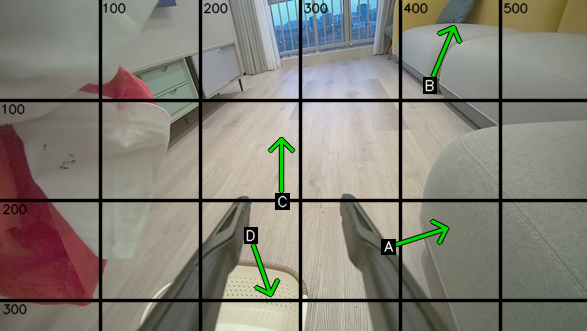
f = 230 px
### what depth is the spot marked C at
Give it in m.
1.44 m.

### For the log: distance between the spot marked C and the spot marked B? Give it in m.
They're about 1.68 m apart.

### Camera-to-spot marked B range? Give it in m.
Close to 1.77 m.

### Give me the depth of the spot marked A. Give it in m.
0.41 m.

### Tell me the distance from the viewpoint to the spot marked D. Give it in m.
Looks like 0.52 m.

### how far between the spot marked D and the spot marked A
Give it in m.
They're about 0.39 m apart.

